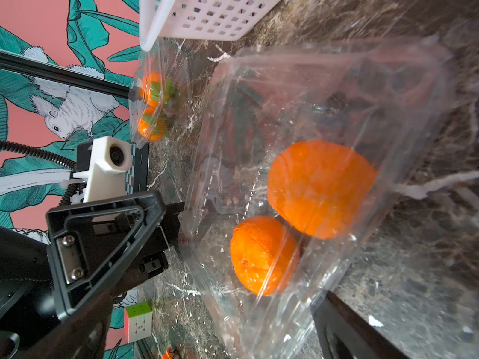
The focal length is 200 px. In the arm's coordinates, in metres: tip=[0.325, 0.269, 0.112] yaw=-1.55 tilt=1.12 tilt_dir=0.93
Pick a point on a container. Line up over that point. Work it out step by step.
Container: at (359, 96)
Going straight down, the gripper lands at: (329, 269)
Offset right in the image ≈ 0.028 m
Offset up in the image ≈ 0.110 m
Image right, in the arm's axes = (cos(yaw), sin(yaw)) = (cos(-1.55), sin(-1.55)) = (0.021, -1.000)
Image up, in the arm's axes = (-sin(yaw), cos(yaw)) = (1.000, 0.021)
Move = offset right × image right + offset up × image up = 0.028 × (0.021, -1.000) + 0.110 × (1.000, 0.021) = (0.111, -0.026) m
Target = tip + move = (0.325, 0.269) + (0.111, -0.026) = (0.436, 0.243) m
Distance to move = √(0.111² + (-0.026)²) = 0.114 m
Lined up already (within 0.02 m)? 0.114 ≥ 0.02, so no
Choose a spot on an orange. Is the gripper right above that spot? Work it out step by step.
Orange: at (259, 236)
Going straight down, the gripper lands at: (329, 269)
Offset right in the image ≈ -0.027 m
Offset up in the image ≈ 0.022 m
Image right, in the arm's axes = (cos(yaw), sin(yaw)) = (cos(-1.55), sin(-1.55)) = (0.021, -1.000)
Image up, in the arm's axes = (-sin(yaw), cos(yaw)) = (1.000, 0.021)
Move = offset right × image right + offset up × image up = -0.027 × (0.021, -1.000) + 0.022 × (1.000, 0.021) = (0.021, 0.027) m
Target = tip + move = (0.325, 0.269) + (0.021, 0.027) = (0.346, 0.296) m
Distance to move = √(0.021² + 0.027²) = 0.034 m
Lined up (within 0.02 m)? 0.034 ≥ 0.02, so no
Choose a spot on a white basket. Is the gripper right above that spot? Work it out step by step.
White basket: at (221, 20)
Going straight down, the gripper lands at: (329, 269)
Offset right in the image ≈ -0.058 m
Offset up in the image ≈ 0.205 m
Image right, in the arm's axes = (cos(yaw), sin(yaw)) = (cos(-1.55), sin(-1.55)) = (0.021, -1.000)
Image up, in the arm's axes = (-sin(yaw), cos(yaw)) = (1.000, 0.021)
Move = offset right × image right + offset up × image up = -0.058 × (0.021, -1.000) + 0.205 × (1.000, 0.021) = (0.204, 0.062) m
Target = tip + move = (0.325, 0.269) + (0.204, 0.062) = (0.529, 0.331) m
Distance to move = √(0.204² + 0.062²) = 0.213 m
Lined up (within 0.02 m)? 0.213 ≥ 0.02, so no
